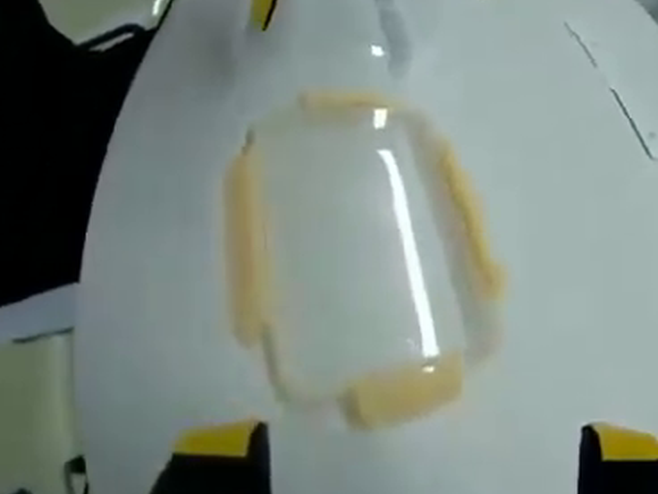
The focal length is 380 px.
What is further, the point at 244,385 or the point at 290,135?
the point at 290,135

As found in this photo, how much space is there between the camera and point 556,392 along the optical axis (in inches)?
8.06

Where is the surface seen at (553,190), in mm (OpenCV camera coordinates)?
(189, -51, 280)

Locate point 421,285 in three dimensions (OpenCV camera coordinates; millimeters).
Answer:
(57, 24, 229)

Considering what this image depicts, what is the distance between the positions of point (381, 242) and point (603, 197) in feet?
0.76

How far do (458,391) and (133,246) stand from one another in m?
0.22

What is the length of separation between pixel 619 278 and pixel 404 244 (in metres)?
0.20

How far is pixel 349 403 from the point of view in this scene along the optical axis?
0.20 m

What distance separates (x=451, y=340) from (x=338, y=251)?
8.8cm

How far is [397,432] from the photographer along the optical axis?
0.19 metres

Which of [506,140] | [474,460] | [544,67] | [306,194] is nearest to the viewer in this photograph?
[474,460]

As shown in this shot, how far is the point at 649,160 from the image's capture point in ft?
1.09

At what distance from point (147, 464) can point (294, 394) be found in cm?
10.0

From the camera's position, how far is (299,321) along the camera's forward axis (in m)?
0.21

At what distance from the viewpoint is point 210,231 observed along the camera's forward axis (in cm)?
23.2

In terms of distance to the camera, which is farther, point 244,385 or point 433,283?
point 433,283

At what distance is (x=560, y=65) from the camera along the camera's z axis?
0.38 metres

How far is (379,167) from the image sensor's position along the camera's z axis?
0.865 ft

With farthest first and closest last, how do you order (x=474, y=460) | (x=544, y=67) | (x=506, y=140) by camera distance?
(x=544, y=67) > (x=506, y=140) > (x=474, y=460)

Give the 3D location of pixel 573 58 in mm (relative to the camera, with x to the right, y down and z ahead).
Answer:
(320, -275, 397)

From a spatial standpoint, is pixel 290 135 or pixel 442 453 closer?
pixel 442 453

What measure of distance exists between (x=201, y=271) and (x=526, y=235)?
22.9 cm

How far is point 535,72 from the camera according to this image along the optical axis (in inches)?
14.09
